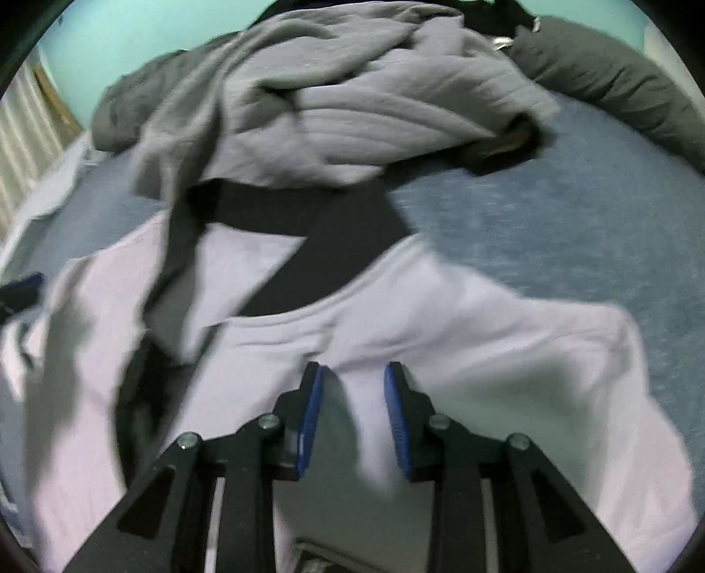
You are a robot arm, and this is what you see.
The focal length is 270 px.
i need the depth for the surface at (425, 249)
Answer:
14 cm
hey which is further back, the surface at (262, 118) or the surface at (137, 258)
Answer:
the surface at (137, 258)
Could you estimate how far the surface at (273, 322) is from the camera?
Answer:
13 cm
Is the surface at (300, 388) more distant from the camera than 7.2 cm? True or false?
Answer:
true
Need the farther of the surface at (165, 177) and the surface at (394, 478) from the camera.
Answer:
the surface at (165, 177)
